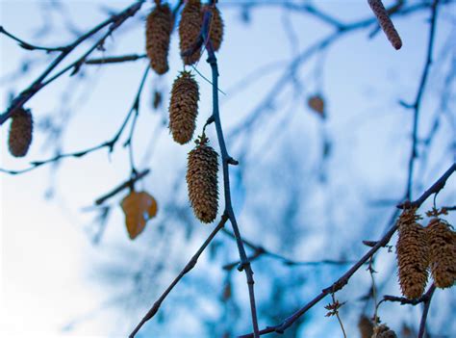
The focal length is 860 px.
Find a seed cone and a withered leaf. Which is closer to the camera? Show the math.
Seed cone: at (203, 180), depth ≈ 29.0 cm
Withered leaf: at (138, 211), depth ≈ 38.7 cm
Comparison: 29.0 < 38.7
Closer to the camera: seed cone
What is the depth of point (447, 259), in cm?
29.1
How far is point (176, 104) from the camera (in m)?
0.31
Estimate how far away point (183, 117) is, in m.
0.30
